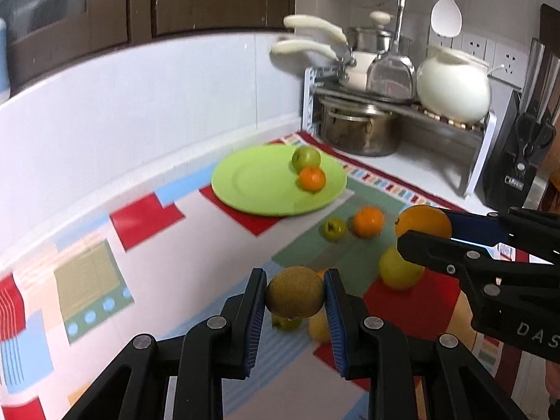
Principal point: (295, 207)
Can you work out the 3D position of the green apple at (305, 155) relative to the camera? Please use x right, y down, z forward and give the numbers in inches.
Answer:
0.7, -3.6, 16.2
